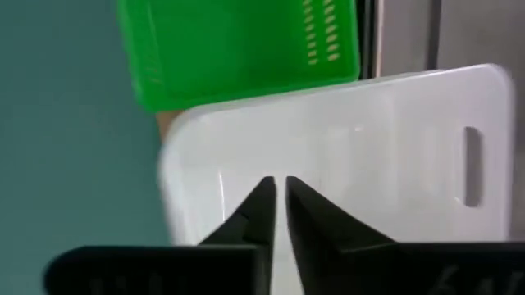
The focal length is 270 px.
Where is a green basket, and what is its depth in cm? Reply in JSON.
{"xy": [219, 50], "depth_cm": 23.4}
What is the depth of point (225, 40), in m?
0.234
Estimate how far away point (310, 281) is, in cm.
7.8
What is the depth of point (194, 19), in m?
0.224
